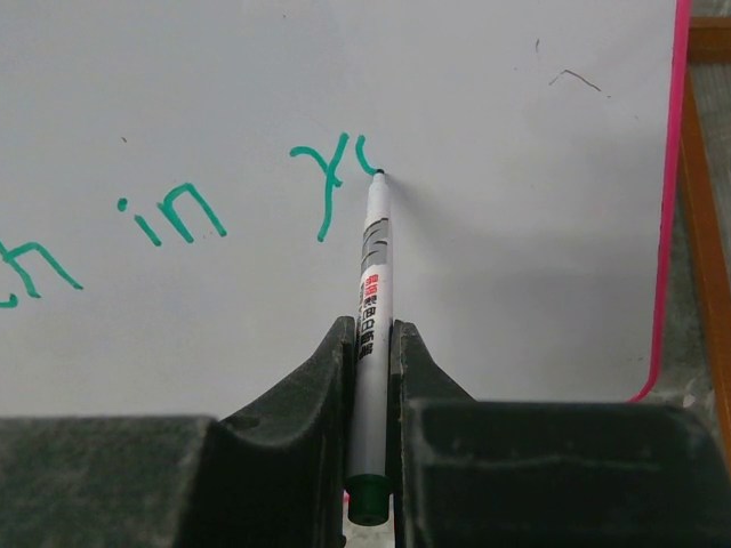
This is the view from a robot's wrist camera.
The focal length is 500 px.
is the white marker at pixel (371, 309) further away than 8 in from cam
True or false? False
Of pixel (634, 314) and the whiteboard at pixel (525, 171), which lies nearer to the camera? The whiteboard at pixel (525, 171)
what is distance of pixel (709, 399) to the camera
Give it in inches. About 12.7 in
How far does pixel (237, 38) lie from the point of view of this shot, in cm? About 16.5 cm
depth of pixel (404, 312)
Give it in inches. About 9.3 in
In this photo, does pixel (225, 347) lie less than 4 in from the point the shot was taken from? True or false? False
